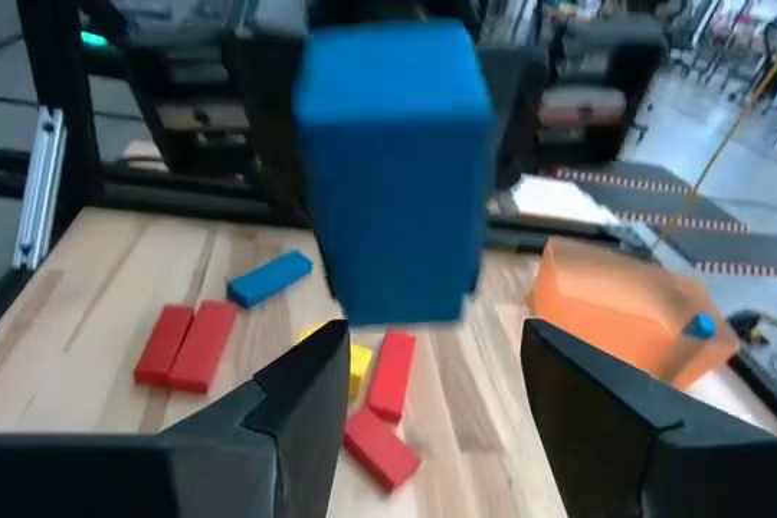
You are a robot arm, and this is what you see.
A scanner reads this picture one horizontal line at a time, beginning with the top line. Which of the yellow block located at (361, 353) or the red block located at (374, 445) does it reach first?
Answer:
the yellow block
Turn the image upside down: which of the red block located at (374, 445) or the yellow block located at (361, 353) would now appear lower?
Answer:
the yellow block
